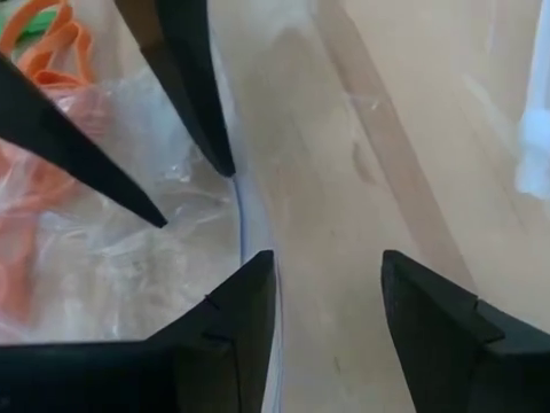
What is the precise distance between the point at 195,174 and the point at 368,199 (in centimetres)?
7.1

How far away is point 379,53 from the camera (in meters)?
0.152

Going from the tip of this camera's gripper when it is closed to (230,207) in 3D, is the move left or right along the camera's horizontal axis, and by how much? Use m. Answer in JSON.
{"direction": "left", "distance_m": 0.036}

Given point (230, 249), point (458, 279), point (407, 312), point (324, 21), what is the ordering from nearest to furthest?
point (407, 312), point (458, 279), point (230, 249), point (324, 21)

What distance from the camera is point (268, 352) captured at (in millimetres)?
90

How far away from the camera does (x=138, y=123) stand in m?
0.171

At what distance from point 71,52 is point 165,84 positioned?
98mm

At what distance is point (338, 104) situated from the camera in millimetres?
149

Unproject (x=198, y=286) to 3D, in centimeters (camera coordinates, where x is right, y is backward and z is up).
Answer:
(-2.8, -14.2, -3.0)

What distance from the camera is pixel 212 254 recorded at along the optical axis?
14.4cm

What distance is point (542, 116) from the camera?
10.8 cm

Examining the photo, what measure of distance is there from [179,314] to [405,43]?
140mm

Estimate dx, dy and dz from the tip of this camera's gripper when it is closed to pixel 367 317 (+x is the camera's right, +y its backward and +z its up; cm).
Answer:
(1.2, -1.5, -2.0)

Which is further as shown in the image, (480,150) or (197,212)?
(197,212)

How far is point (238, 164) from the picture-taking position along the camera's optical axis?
15.3 centimetres

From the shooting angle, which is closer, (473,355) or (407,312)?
(473,355)

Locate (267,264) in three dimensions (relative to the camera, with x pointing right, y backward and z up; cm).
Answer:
(-0.2, -9.5, -1.5)

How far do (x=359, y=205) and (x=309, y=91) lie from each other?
0.054 metres

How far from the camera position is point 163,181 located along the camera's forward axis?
0.159m

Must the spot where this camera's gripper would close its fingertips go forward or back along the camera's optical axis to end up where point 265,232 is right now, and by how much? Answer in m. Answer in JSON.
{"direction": "forward", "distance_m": 0.033}

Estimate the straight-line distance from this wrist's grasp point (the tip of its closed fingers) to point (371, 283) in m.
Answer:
0.025

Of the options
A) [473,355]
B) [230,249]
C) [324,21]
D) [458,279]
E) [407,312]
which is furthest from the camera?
[324,21]

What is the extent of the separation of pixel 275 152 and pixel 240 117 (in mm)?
24

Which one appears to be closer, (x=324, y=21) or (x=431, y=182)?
(x=431, y=182)

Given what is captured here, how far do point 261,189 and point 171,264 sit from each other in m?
0.045

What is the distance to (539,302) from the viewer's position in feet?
0.366

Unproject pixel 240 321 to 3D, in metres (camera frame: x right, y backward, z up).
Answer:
(-0.006, -0.065, -0.020)
